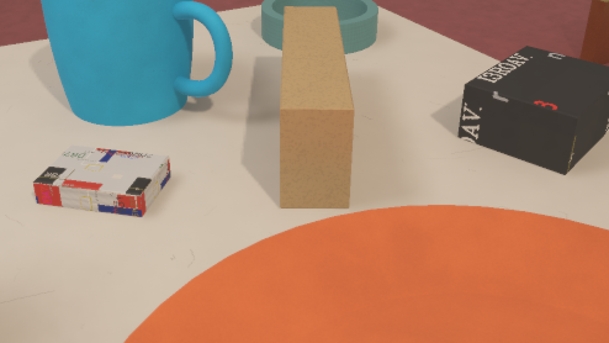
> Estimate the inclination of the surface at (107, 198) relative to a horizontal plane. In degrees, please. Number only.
89
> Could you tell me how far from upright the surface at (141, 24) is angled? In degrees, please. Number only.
2
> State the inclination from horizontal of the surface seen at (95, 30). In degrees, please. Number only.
88
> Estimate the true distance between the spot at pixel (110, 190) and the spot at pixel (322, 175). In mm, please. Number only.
100
